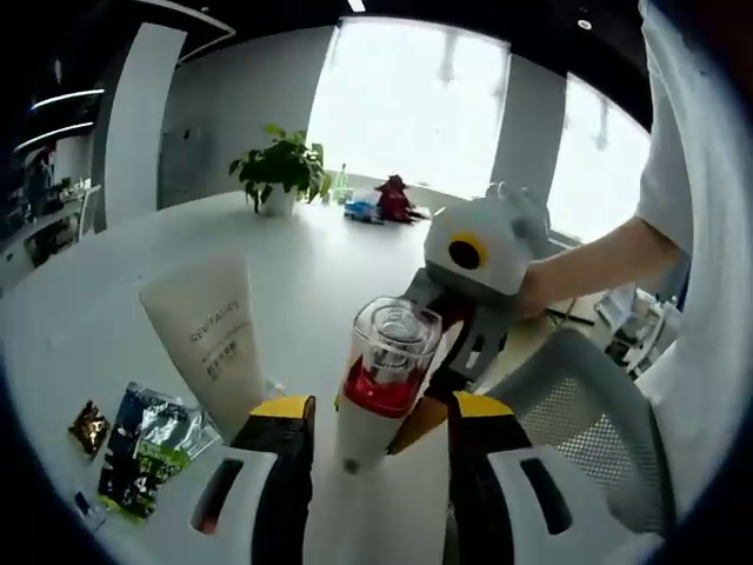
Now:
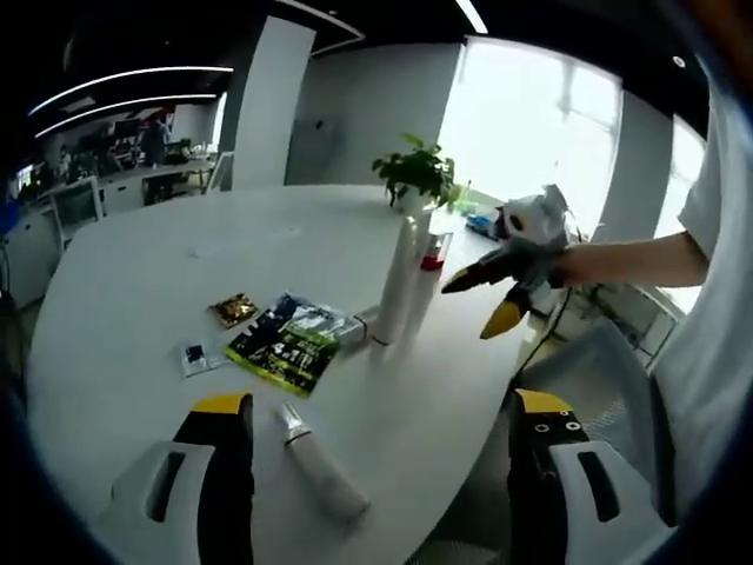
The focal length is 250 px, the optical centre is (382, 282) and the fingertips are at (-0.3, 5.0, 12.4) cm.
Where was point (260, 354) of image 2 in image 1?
[129, 498]
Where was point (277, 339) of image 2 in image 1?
[136, 471]
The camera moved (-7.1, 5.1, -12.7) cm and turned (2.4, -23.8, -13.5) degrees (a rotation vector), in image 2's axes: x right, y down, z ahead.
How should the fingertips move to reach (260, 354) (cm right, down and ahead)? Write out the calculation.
Same point in image 1: (129, 498)
Lens distortion: too large to triangulate
Depth by eye ≈ 26.5 cm
Right of the camera ≈ -14.5 cm
Down from the camera ≈ 8.6 cm
Offset = (right, down, depth) - fingertips = (-14.5, 8.6, 26.5) - (-0.3, 5.0, 12.4) = (-14.2, 3.6, 14.1) cm
Between the fingers? no
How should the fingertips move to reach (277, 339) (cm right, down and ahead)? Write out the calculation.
Same point in image 1: (136, 471)
Lens distortion: too large to triangulate
Depth by eye ≈ 29.2 cm
Right of the camera ≈ -13.3 cm
Down from the camera ≈ 7.2 cm
Offset = (right, down, depth) - fingertips = (-13.3, 7.2, 29.2) - (-0.3, 5.0, 12.4) = (-13.0, 2.2, 16.8) cm
Between the fingers? no
